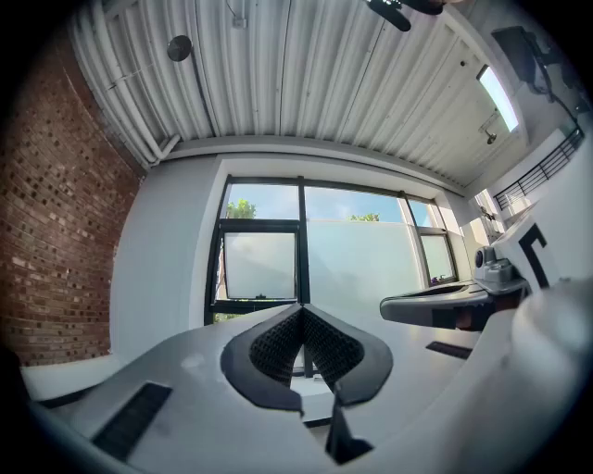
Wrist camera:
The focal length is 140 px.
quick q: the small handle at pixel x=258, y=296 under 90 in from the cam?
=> yes
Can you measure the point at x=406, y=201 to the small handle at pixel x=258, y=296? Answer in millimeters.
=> 2581 mm
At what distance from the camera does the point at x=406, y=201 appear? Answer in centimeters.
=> 191.5 cm
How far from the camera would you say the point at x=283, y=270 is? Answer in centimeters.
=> 158.3 cm
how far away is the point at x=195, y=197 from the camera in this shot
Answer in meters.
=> 1.167 m
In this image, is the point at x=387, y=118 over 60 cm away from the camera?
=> yes
